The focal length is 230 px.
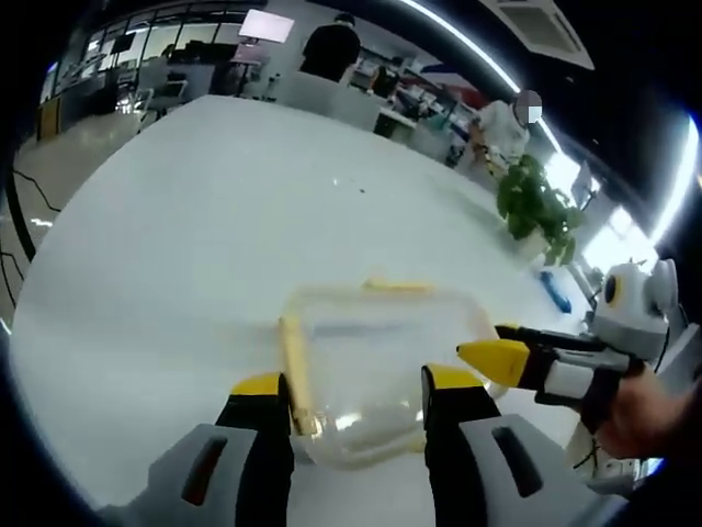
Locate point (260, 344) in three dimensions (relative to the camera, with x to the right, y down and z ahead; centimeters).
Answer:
(-7.8, 6.4, 16.5)

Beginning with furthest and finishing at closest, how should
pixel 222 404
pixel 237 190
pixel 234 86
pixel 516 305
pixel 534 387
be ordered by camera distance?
1. pixel 234 86
2. pixel 516 305
3. pixel 237 190
4. pixel 222 404
5. pixel 534 387

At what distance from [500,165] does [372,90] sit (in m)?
3.07

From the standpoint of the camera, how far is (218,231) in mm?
219

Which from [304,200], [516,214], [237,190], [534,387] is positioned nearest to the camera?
[534,387]

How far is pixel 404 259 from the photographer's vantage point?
12.83 inches

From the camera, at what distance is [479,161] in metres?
1.23

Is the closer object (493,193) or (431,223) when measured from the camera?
(431,223)

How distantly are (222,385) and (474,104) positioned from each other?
626.5cm

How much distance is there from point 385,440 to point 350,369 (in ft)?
0.23

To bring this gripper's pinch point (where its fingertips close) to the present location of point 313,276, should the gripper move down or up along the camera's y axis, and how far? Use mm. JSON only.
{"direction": "up", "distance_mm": 38}

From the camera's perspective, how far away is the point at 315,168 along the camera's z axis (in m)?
0.41

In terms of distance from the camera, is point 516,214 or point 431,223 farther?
point 516,214

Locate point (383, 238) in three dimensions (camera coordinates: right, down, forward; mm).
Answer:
(37, -37, 339)

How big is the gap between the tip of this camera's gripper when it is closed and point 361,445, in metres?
0.09

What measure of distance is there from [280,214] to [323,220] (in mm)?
59

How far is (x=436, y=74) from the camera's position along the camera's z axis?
3.67m

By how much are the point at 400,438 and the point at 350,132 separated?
33.83 inches

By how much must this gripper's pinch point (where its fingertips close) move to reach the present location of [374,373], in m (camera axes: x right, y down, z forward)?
(0.017, 0.045, 0.062)

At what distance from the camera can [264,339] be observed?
0.17 m

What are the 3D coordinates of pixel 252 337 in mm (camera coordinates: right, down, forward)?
(-84, 59, 166)

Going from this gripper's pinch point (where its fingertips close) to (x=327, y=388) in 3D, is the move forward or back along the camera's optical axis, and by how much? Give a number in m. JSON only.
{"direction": "forward", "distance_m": 0.038}

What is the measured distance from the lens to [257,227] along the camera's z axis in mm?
247

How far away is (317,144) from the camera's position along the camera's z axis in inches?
20.37

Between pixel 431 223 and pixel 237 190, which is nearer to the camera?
pixel 237 190

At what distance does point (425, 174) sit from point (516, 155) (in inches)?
41.58

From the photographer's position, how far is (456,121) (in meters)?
3.91
